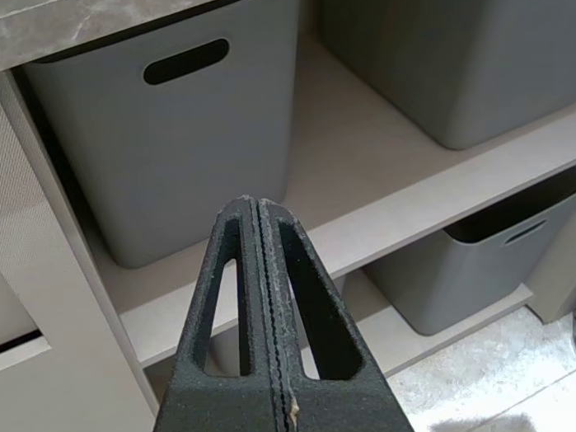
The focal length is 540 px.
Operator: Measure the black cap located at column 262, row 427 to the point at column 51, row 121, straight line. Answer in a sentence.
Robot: I can't answer that: there isn't a black cap in the photo.
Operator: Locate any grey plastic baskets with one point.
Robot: column 176, row 133
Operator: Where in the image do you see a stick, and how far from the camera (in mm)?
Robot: I can't spot any stick.
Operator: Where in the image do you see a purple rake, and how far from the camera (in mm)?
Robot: I can't spot any purple rake.
